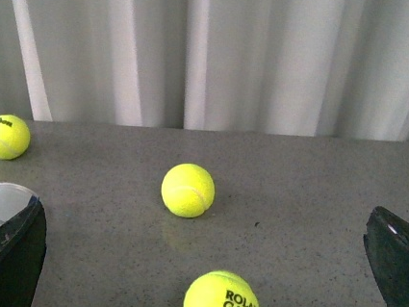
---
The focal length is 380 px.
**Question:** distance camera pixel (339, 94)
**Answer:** 69.2 centimeters

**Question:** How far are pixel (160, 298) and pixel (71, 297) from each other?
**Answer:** 8.9 centimeters

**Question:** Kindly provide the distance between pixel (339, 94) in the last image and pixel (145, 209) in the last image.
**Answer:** 40.7 centimeters

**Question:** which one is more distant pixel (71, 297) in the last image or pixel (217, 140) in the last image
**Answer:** Pixel (217, 140) in the last image

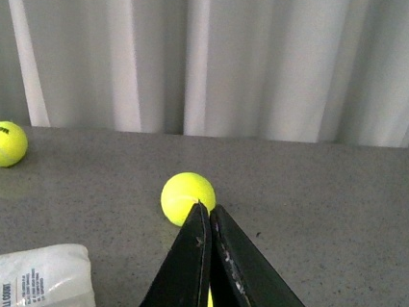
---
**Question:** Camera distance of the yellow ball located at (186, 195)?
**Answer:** 45.5 centimeters

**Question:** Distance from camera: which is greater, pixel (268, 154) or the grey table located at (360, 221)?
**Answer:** Pixel (268, 154)

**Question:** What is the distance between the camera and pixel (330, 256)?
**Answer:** 46.8 centimeters

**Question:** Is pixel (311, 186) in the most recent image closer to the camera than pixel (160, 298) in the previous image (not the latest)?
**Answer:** No

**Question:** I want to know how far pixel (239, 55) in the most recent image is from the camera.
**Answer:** 60.9 centimeters

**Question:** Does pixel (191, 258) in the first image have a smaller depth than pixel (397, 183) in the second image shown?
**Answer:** Yes

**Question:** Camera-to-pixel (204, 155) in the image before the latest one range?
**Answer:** 62.5 centimeters

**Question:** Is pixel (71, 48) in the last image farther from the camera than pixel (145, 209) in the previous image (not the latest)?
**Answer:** Yes

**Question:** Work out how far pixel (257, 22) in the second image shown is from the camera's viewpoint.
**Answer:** 58.9 centimeters

